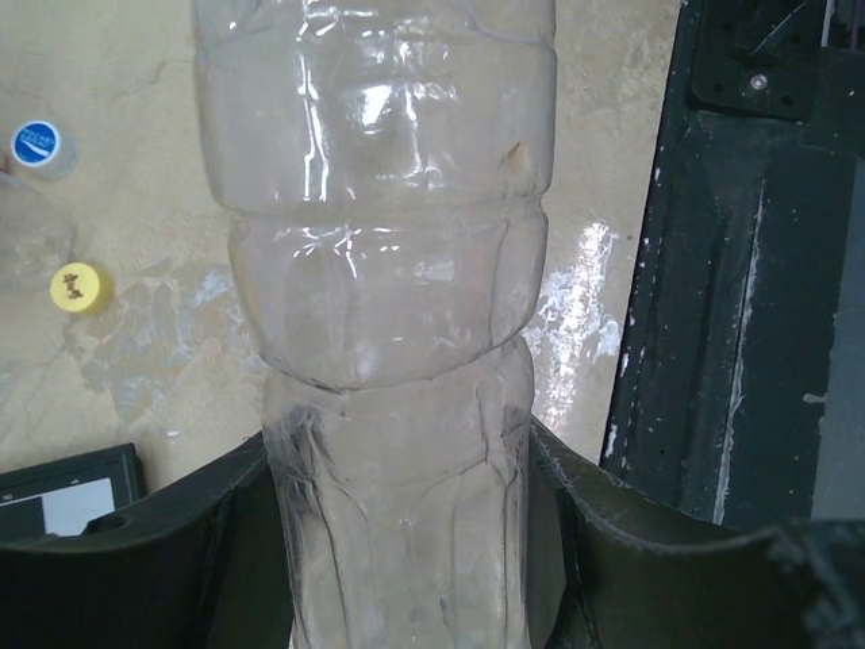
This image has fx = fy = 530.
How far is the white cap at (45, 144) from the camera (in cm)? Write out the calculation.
Physical size ≈ 2.9 cm
Edges: (31, 169), (57, 127)
Apparent size = sqrt((57 - 31)^2 + (169 - 127)^2) = 49 px
Distance from the camera = focal length * physical size / apparent size = 530 * 2.9 / 49 = 31.4 cm
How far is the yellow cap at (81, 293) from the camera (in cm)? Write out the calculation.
Physical size ≈ 2.9 cm
Edges: (81, 262), (81, 313)
Apparent size = 313 - 262 = 51 px
Distance from the camera = focal length * physical size / apparent size = 530 * 2.9 / 51 = 30.1 cm
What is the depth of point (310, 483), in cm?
8.8
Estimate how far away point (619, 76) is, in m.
0.322
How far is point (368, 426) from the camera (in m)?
0.082
